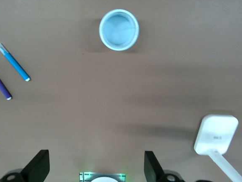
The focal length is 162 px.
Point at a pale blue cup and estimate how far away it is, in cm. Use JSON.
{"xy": [118, 29], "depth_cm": 45.9}
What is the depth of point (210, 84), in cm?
52.3
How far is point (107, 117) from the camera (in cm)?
57.6
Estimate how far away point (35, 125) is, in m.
0.59
